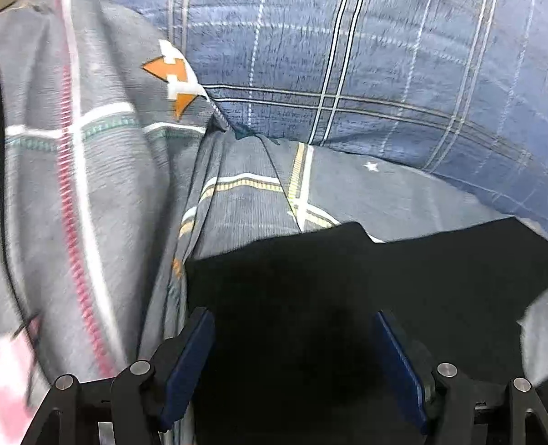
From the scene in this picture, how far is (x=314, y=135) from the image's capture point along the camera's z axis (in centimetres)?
32.2

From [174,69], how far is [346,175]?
20.1cm

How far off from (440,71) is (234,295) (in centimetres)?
32.6

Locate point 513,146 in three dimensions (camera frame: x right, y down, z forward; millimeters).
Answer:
(365, -130, 304)

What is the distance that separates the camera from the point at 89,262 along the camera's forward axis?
114mm

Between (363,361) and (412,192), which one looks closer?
(363,361)

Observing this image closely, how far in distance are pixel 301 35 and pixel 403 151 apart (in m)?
0.195

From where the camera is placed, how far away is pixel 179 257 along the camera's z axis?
17.5cm

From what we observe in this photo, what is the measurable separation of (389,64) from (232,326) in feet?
0.973

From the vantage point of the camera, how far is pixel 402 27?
0.227 meters

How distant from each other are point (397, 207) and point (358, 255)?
0.103 m

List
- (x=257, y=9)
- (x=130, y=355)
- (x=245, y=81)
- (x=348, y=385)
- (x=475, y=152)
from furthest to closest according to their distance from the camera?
(x=475, y=152), (x=245, y=81), (x=257, y=9), (x=348, y=385), (x=130, y=355)

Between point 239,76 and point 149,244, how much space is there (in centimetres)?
20.4

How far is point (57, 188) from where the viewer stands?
0.110 meters

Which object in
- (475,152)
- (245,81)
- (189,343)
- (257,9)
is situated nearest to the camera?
(189,343)

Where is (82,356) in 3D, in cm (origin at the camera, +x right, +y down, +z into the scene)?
(-8.6, 5.6, 9.2)

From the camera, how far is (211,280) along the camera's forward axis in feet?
0.572

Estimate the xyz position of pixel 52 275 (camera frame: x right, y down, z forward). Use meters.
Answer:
(-0.101, 0.021, 0.096)

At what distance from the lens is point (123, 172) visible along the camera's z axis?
0.465 ft

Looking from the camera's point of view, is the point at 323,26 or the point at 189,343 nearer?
the point at 189,343

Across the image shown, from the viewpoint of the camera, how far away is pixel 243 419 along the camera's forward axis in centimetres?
12.1

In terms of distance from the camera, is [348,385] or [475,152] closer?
[348,385]

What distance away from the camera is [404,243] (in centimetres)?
22.0
